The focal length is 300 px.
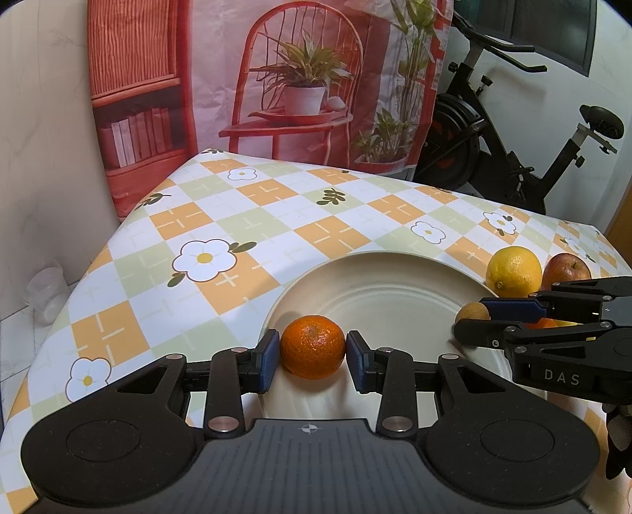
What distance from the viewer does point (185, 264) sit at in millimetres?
236

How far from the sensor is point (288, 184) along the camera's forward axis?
0.360 m

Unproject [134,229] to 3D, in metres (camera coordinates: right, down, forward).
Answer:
(-0.182, -0.039, 0.266)

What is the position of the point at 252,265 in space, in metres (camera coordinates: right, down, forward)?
(-0.047, -0.001, 0.242)

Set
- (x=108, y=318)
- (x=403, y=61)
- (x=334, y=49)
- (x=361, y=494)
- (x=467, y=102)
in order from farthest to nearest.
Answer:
(x=467, y=102) > (x=403, y=61) > (x=334, y=49) > (x=108, y=318) > (x=361, y=494)

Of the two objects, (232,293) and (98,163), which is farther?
(98,163)

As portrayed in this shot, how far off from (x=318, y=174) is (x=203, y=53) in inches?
15.68

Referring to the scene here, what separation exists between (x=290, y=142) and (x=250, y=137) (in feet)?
0.431

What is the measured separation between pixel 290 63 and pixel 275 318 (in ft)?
2.262

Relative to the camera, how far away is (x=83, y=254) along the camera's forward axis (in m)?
0.788

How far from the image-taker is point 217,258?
245 mm

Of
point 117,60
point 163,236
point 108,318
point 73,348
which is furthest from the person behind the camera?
point 117,60

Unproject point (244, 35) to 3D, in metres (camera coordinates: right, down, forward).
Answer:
(-0.144, -0.509, 0.492)

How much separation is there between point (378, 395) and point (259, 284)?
12.2 cm

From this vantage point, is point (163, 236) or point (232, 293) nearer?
point (232, 293)

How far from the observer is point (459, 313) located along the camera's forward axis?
196mm

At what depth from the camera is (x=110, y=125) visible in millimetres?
431

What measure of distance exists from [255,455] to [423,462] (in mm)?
34

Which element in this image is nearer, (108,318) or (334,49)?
(108,318)

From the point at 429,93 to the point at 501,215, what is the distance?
0.921 meters

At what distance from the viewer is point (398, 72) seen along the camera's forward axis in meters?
0.850

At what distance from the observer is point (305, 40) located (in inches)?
23.06

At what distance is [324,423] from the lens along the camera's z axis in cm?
6.1
